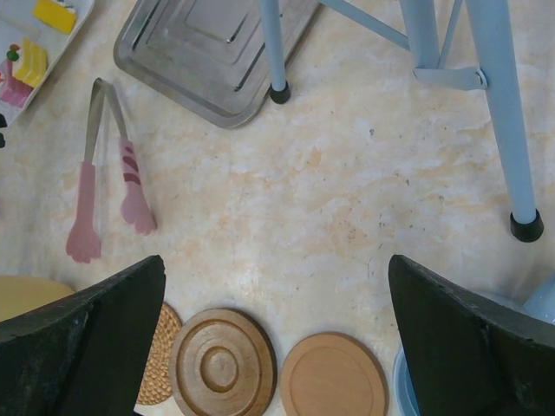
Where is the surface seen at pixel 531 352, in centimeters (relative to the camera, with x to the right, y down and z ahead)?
(4.5, 2.5, 6.4)

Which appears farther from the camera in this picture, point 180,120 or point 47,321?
point 180,120

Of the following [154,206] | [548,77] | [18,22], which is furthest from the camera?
[18,22]

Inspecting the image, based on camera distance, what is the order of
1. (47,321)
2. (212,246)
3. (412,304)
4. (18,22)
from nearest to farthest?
(47,321) < (412,304) < (212,246) < (18,22)

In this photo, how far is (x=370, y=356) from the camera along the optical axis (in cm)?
29.3

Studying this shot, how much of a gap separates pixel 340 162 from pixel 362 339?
0.153 meters

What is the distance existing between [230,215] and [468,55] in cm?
25.8

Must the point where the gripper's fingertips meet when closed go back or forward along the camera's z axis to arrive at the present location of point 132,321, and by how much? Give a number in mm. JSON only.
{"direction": "back", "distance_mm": 34}

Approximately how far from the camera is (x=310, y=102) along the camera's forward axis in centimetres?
36.4

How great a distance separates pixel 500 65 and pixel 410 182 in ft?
0.534

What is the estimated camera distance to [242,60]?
41.1cm

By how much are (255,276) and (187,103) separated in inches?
8.31

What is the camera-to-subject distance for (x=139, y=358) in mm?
120

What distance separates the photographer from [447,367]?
0.316 feet

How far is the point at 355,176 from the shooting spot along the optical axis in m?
0.331

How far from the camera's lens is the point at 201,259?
38.9cm

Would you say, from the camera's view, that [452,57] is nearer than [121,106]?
Yes

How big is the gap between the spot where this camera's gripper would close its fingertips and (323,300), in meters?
0.188

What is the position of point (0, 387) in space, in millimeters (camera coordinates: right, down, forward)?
(-45, 29, 62)

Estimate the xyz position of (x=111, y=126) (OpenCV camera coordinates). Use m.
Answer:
(-0.215, -0.105, 0.490)

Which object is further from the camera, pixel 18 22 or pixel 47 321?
pixel 18 22

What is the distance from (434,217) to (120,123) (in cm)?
37.9

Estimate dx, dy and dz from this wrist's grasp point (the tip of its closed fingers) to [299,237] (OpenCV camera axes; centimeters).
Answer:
(2.1, 0.6, 19.5)

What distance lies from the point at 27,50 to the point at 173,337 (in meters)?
0.475

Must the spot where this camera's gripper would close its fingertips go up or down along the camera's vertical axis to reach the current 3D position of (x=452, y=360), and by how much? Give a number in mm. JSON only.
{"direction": "down", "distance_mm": 17}

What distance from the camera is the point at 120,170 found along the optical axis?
0.469 metres

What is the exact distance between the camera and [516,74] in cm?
15.7
